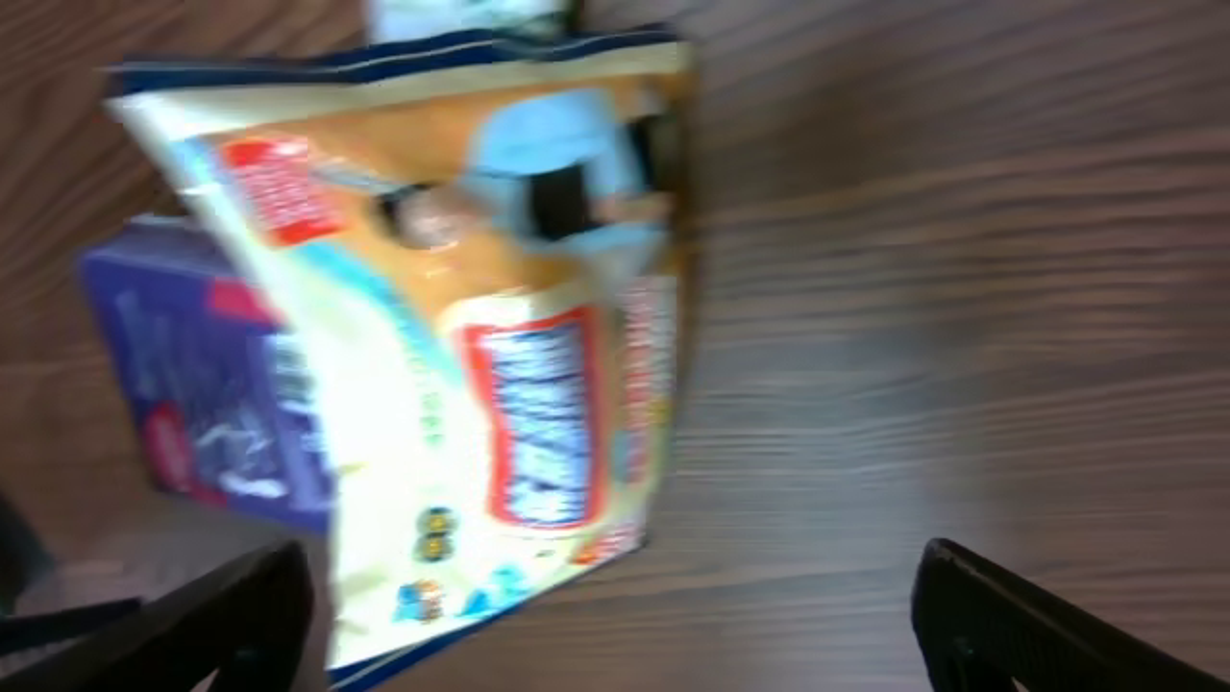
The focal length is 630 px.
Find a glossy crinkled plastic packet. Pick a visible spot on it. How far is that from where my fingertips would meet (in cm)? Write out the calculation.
Where the fingertips would meet: at (608, 572), depth ≈ 9.5 cm
Glossy crinkled plastic packet: at (429, 181), depth ≈ 14.6 cm
Forward = object depth - fingertip depth = 14.6 - 9.5 = 5.1 cm
Right of the fingertips ≈ -4.2 cm
Down from the fingertips ≈ -7.3 cm
Total distance = √(forward² + right² + down²) = √(5.1² + (-4.2)² + (-7.3)²) = 9.8 cm
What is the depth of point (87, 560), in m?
0.46
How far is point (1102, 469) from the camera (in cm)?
21.9
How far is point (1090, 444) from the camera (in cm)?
21.7
